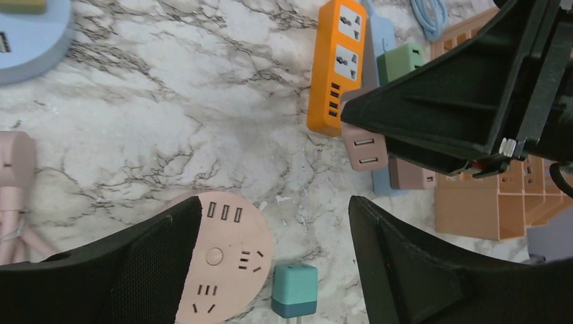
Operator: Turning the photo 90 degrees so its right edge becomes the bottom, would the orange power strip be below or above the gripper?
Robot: below
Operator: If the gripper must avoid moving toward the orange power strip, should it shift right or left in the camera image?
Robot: left
